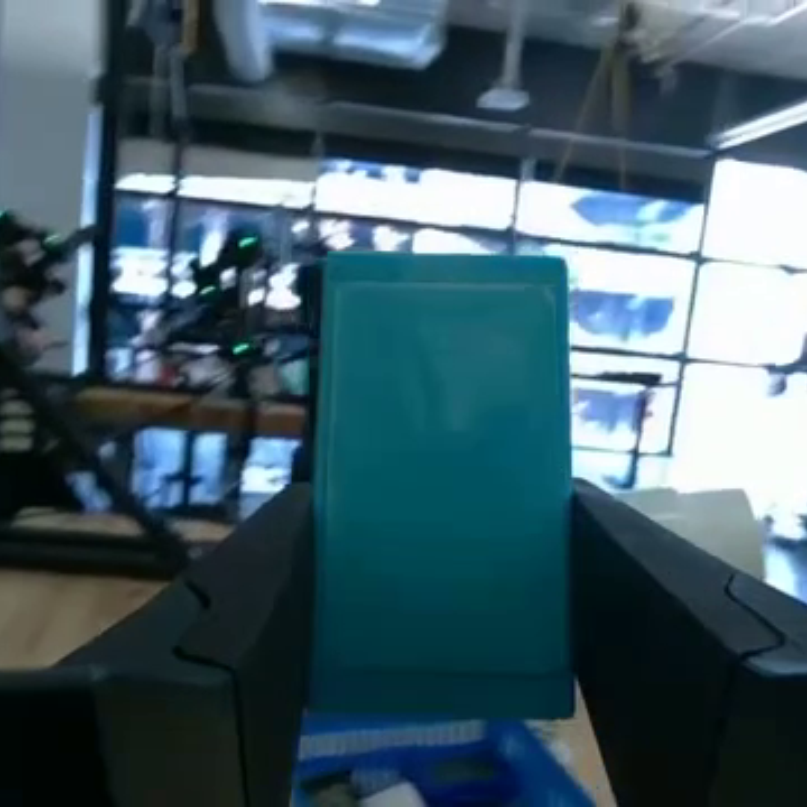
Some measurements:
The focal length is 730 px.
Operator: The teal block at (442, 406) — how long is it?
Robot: 2.4 inches
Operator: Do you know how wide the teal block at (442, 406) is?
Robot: 1.3 inches
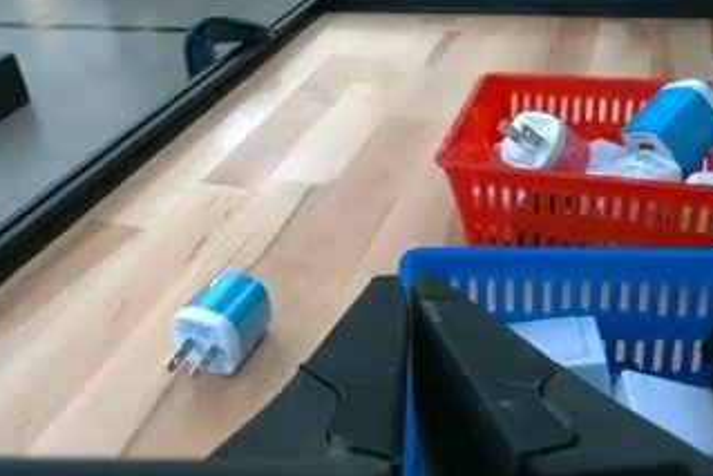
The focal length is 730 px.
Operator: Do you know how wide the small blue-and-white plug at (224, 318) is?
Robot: 1.7 inches
